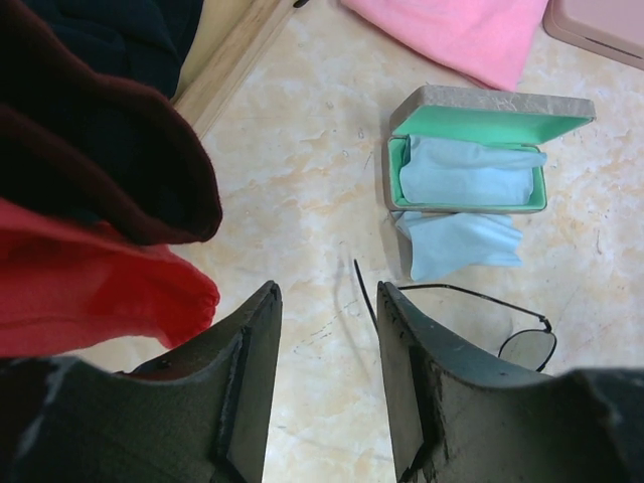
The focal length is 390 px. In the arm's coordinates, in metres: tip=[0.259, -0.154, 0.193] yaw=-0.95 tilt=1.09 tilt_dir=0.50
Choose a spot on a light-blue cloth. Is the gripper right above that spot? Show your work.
Light-blue cloth: pixel (446, 171)
Where the gripper would land: (283, 310)
Error right in the picture ≈ 0.147 m
Error up in the picture ≈ 0.128 m
Picture right, in the arm's axes = (cos(yaw), sin(yaw)) = (cos(-0.95), sin(-0.95)) = (0.582, -0.813)
Picture up, in the arm's axes = (-sin(yaw), cos(yaw)) = (0.813, 0.582)
Move = error right × picture right + error up × picture up = 0.147 × (0.582, -0.813) + 0.128 × (0.813, 0.582) = (0.190, -0.045) m
Goal = tip + move = (0.259, -0.154) + (0.190, -0.045) = (0.449, -0.199) m
Length of the move = √(0.190² + (-0.045)²) = 0.195 m
Lined up (within 0.02 m)? 0.195 ≥ 0.02, so no
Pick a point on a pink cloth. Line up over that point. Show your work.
Pink cloth: pixel (479, 37)
Where the gripper would land: (283, 310)
Error right in the picture ≈ 0.181 m
Error up in the picture ≈ 0.262 m
Picture right, in the arm's axes = (cos(yaw), sin(yaw)) = (cos(-0.95), sin(-0.95)) = (0.582, -0.813)
Picture up, in the arm's axes = (-sin(yaw), cos(yaw)) = (0.813, 0.582)
Move = error right × picture right + error up × picture up = 0.181 × (0.582, -0.813) + 0.262 × (0.813, 0.582) = (0.318, 0.005) m
Goal = tip + move = (0.259, -0.154) + (0.318, 0.005) = (0.577, -0.149) m
Length of the move = √(0.318² + 0.005²) = 0.318 m
Lined up before the move (within 0.02 m)? 0.318 ≥ 0.02, so no
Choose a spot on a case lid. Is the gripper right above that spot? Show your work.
Case lid: pixel (486, 116)
Where the gripper would land: (283, 310)
Error right in the picture ≈ 0.149 m
Error up in the picture ≈ 0.150 m
Picture right, in the arm's axes = (cos(yaw), sin(yaw)) = (cos(-0.95), sin(-0.95)) = (0.582, -0.813)
Picture up, in the arm's axes = (-sin(yaw), cos(yaw)) = (0.813, 0.582)
Move = error right × picture right + error up × picture up = 0.149 × (0.582, -0.813) + 0.150 × (0.813, 0.582) = (0.209, -0.034) m
Goal = tip + move = (0.259, -0.154) + (0.209, -0.034) = (0.468, -0.188) m
Length of the move = √(0.209² + (-0.034)²) = 0.212 m
Lined up (within 0.02 m)? 0.212 ≥ 0.02, so no
